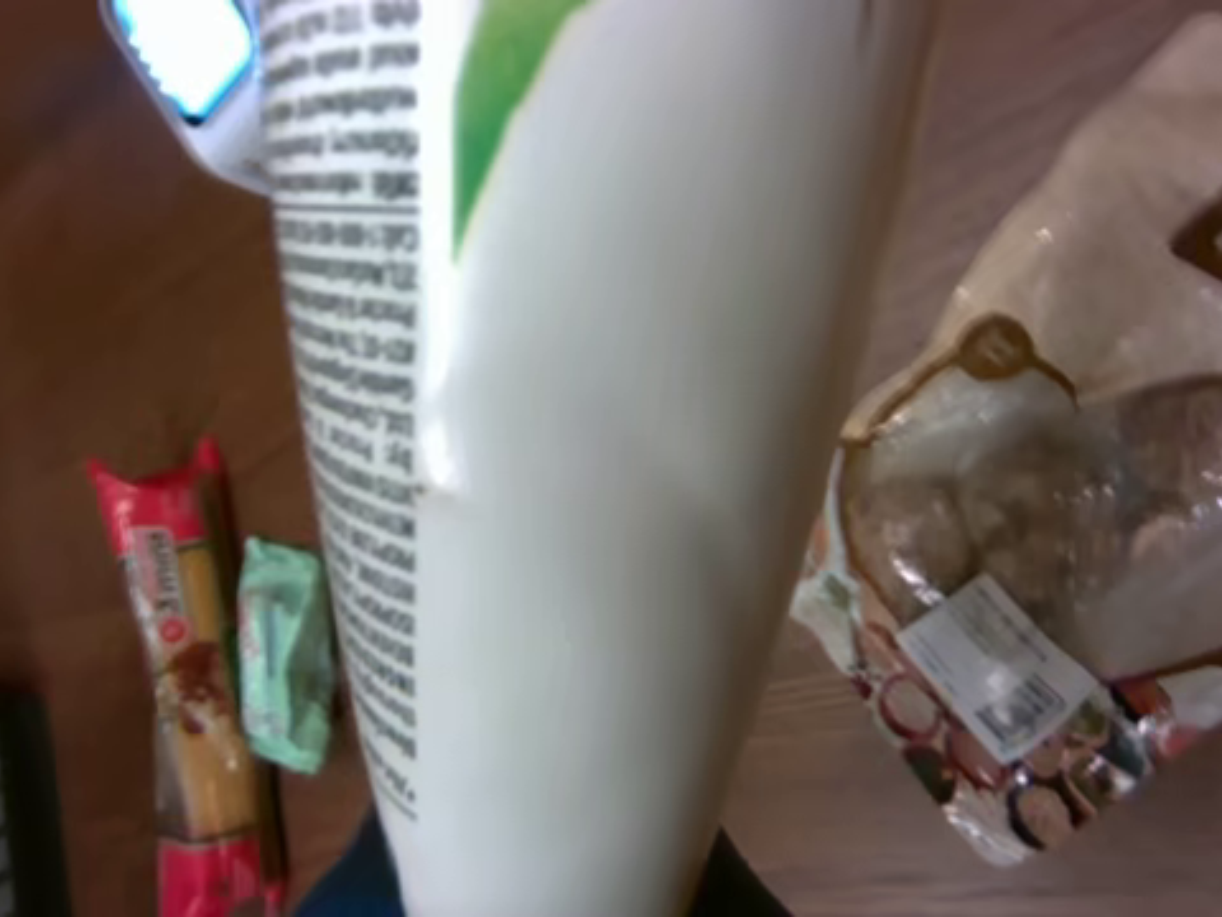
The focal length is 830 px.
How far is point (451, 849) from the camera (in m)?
0.062
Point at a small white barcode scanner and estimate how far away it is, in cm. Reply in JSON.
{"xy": [184, 39], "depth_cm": 41.7}
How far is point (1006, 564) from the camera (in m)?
0.263
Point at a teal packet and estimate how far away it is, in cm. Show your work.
Pixel: (286, 663)
Endpoints: (287, 548), (287, 765)
Apparent span = 765 - 548 = 217 px
True span ~ 12.3 cm
Distance from the camera = focal length * true span / apparent span = 830 * 12.3 / 217 = 47.0 cm
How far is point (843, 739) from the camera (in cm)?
31.9
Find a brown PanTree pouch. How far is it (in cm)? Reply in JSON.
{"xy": [1080, 584], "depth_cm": 25.2}
